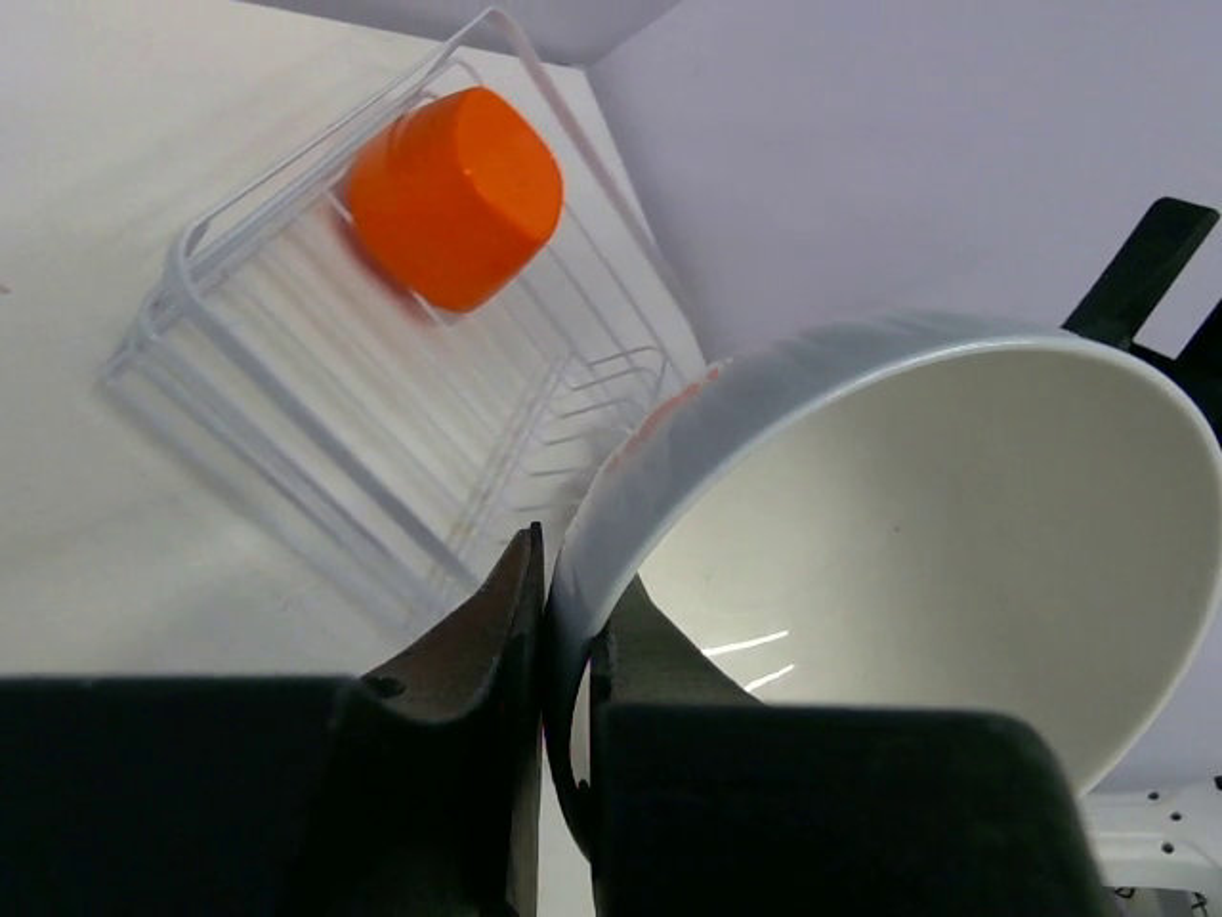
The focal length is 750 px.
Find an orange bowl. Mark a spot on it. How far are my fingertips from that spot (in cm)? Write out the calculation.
Where the fingertips would meet: pixel (578, 552), depth: about 14.9 cm
Orange bowl: pixel (455, 191), depth: about 39.6 cm
Forward = object depth - fingertip depth = 39.6 - 14.9 = 24.7 cm
Right of the fingertips: about -7.5 cm
Down from the fingertips: about -16.2 cm
Distance = sqrt(forward^2 + right^2 + down^2) = sqrt(24.7^2 + (-7.5)^2 + (-16.2)^2) = 30.5 cm
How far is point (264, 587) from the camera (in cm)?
34.3
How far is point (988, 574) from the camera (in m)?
0.164
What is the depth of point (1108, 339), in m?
0.263
